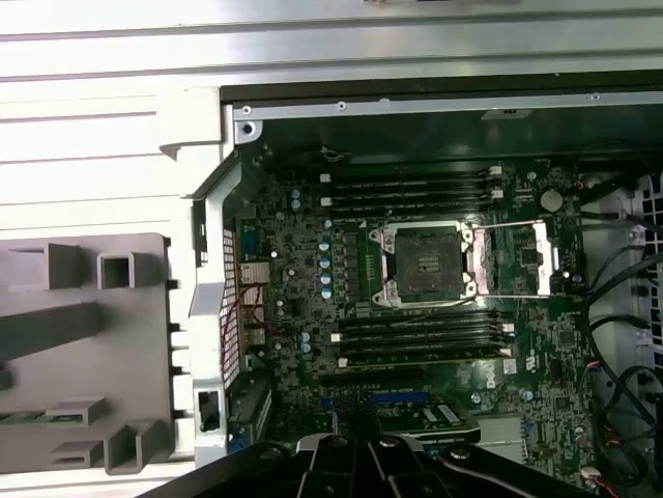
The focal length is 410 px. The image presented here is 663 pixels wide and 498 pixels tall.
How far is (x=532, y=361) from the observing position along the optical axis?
36.5 centimetres

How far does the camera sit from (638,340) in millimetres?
379

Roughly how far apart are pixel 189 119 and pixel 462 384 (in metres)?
0.305

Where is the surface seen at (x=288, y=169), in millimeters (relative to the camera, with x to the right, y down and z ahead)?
(-36, -73, 362)

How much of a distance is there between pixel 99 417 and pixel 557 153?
0.471 meters

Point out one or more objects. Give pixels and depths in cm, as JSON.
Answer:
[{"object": "fixture", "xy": [83, 353], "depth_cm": 37.0}, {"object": "socket", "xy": [425, 265], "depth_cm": 36.3}]

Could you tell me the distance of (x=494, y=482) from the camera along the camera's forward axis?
0.095 metres

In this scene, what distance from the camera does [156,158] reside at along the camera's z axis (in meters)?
0.383

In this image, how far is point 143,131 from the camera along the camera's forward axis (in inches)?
15.07

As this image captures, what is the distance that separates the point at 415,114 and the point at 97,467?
1.247ft

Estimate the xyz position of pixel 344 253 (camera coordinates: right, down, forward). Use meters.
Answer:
(0.013, 0.000, 0.359)

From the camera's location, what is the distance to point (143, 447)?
33.5 centimetres

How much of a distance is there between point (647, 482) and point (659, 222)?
0.741 feet

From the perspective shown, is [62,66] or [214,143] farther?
[62,66]

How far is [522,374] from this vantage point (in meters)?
0.365

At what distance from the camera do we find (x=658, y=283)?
1.169ft

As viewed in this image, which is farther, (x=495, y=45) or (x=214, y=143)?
(x=495, y=45)

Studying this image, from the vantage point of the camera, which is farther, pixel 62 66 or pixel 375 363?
pixel 62 66
